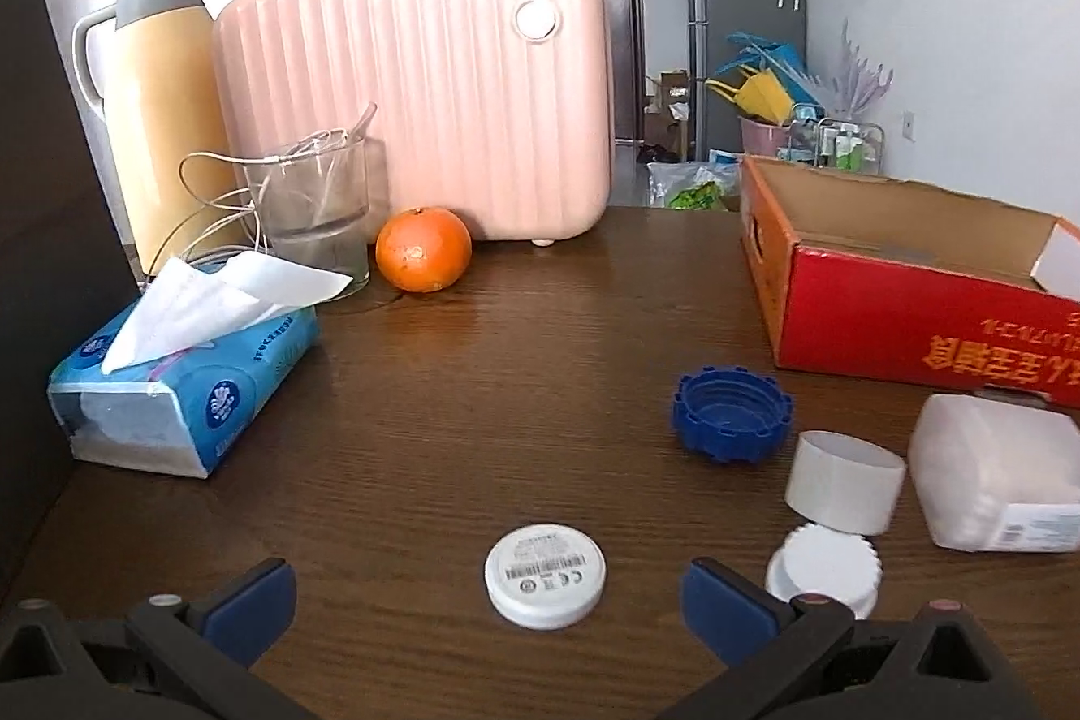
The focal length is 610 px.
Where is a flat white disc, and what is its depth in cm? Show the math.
Location: (547, 575)
Edge pixels: (483, 577), (606, 577)
Size in pixels = 606 - 483 = 123 px
Actual size: about 4.0 cm
Depth = focal length * actual size / size in pixels = 610 * 4.0 / 123 = 19.8 cm
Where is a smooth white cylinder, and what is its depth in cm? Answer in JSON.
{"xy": [846, 482], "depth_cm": 18.0}
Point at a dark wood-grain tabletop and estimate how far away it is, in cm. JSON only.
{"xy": [494, 377], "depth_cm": 30.8}
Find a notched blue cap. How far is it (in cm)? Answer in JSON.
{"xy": [732, 416], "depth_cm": 24.6}
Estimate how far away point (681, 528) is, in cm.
21.4
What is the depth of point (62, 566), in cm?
21.6
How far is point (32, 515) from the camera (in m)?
0.231
